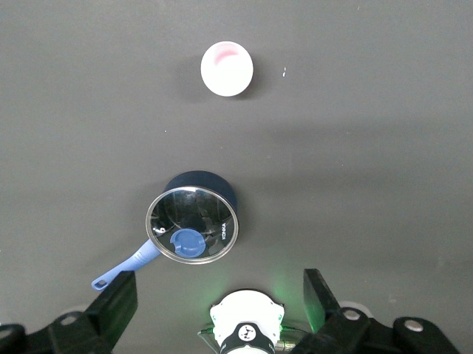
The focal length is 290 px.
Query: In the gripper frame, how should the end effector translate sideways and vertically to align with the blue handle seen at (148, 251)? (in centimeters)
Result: 16.4 centimeters to the left, then 10.9 centimeters down
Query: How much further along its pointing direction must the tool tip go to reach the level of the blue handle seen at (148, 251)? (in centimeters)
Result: 37.8 centimeters
